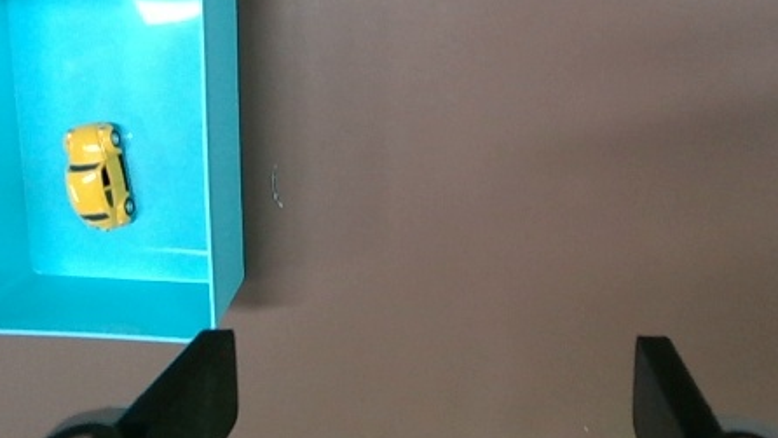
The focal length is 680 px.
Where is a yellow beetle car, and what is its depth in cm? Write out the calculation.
Pixel: (100, 198)
Endpoints: (85, 124), (107, 228)
Size in the image = sqrt((107 - 85)^2 + (228 - 124)^2) = 106 px
Physical size ≈ 10.3 cm
Distance from the camera = focal length * physical size / size in the image = 680 * 10.3 / 106 = 66.1 cm
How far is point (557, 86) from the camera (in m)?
0.651
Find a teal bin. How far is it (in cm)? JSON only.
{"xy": [30, 54], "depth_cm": 65.3}
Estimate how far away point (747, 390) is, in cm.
70.5
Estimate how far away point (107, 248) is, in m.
0.687
